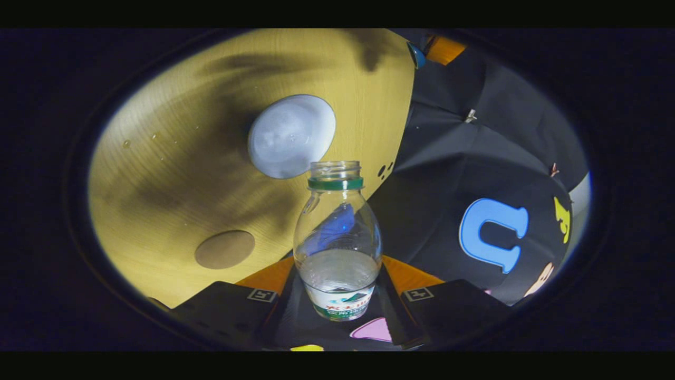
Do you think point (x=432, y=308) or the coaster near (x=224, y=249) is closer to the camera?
point (x=432, y=308)

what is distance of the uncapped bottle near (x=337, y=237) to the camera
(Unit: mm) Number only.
100

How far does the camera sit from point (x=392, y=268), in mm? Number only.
114

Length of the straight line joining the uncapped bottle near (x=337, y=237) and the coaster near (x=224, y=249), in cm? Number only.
15.7

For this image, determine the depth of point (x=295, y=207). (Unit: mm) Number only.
251

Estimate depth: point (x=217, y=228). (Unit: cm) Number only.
15.2

